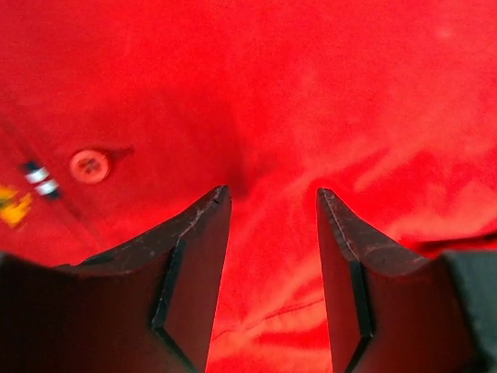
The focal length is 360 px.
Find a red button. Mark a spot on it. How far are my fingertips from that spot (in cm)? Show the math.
Where the fingertips would meet: pixel (272, 196), depth ≈ 14.9 cm
Red button: pixel (89, 164), depth ≈ 14.8 cm
Forward = object depth − fingertip depth = 14.8 − 14.9 = -0.1 cm
Right of the fingertips ≈ -7.6 cm
Down from the fingertips ≈ -1.3 cm
Straight-line distance = √(forward² + right² + down²) = √((-0.1)² + (-7.6)² + (-1.3)²) = 7.7 cm
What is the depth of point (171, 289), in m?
0.078
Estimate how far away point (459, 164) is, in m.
0.206
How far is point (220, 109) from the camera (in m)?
0.153
